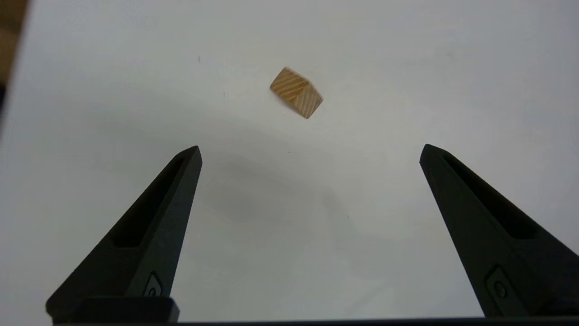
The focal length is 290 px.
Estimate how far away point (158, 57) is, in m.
0.26
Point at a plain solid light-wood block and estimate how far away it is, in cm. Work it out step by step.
Pixel: (292, 87)
Opposite edges: (277, 75), (316, 107)
Size in the image = √((316 − 277)² + (107 − 75)²) = 50 px
True size ≈ 4.8 cm
Distance = focal length × true size / size in the image = 290 × 4.8 / 50 = 27.8 cm
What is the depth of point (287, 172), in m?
0.30
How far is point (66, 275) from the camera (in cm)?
28.5
